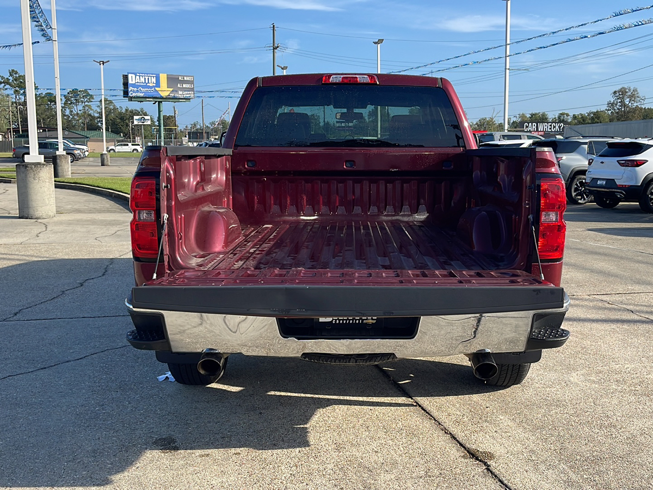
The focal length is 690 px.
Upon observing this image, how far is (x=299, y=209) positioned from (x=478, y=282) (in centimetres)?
233

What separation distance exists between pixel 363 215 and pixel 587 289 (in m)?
3.34

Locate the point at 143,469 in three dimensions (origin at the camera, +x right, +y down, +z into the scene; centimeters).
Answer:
(-88, 109, 339)

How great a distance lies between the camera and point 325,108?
5470 millimetres

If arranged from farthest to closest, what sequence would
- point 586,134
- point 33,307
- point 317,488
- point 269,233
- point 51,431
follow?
point 586,134 > point 33,307 > point 269,233 > point 51,431 > point 317,488

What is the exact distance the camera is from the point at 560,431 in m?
3.76

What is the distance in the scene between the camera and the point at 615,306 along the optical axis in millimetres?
6699

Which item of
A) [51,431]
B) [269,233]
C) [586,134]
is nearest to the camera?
[51,431]

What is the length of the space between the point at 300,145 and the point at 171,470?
2.78m

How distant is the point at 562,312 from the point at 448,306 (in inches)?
23.1

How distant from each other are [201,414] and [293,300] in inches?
49.6

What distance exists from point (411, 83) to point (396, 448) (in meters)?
2.97

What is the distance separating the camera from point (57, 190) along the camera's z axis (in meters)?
21.2

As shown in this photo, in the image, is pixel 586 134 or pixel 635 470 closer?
pixel 635 470

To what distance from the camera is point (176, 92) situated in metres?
65.7

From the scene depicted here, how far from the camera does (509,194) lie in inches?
161

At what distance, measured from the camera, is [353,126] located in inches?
216

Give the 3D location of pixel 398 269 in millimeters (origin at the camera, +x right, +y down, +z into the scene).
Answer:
(414, 139, 3949)

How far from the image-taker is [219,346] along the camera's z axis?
3412mm

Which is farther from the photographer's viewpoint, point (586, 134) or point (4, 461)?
point (586, 134)

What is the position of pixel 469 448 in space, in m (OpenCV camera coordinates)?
(0.75, 1.06, 3.57)

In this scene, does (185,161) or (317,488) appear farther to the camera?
(185,161)

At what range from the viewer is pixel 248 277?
352cm
